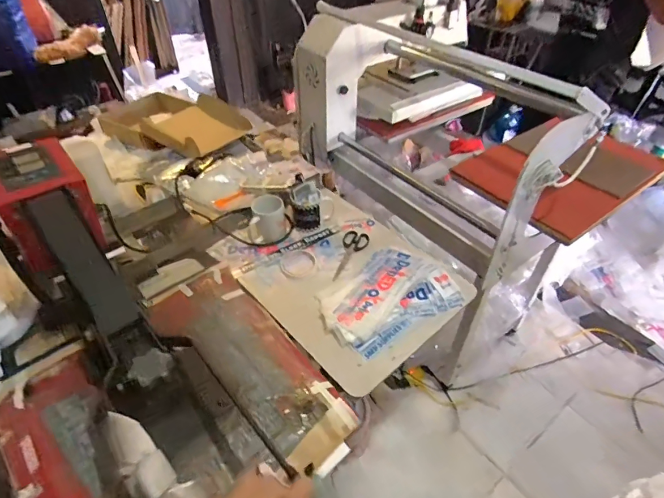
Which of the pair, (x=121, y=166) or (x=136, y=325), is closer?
(x=136, y=325)

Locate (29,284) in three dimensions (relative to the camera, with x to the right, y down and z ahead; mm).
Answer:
(-526, 61, 704)

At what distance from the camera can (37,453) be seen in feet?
1.697

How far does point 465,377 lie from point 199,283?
1236 mm

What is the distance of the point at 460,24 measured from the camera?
55.86 inches

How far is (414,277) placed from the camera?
91.4 cm

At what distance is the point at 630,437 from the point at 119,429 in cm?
161.9

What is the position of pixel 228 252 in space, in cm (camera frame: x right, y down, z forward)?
(-25.4, 0.8, 99.6)

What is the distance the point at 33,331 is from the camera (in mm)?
826

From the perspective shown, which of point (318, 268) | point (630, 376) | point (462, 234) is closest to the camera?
point (318, 268)

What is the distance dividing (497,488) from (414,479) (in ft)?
0.857

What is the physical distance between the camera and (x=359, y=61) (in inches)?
50.21

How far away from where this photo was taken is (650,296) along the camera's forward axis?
6.172ft

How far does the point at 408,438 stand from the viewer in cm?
136.3

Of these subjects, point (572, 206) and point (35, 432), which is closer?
point (35, 432)

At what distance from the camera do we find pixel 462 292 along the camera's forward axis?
36.26 inches

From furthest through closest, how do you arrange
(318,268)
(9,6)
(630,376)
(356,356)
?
(9,6)
(630,376)
(318,268)
(356,356)

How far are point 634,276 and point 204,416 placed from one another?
2128mm

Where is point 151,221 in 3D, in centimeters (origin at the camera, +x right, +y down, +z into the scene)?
(-53.0, -8.1, 118.8)

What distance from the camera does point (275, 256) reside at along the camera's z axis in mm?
995

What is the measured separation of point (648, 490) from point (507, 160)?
90.2 cm

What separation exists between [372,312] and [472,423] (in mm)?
844
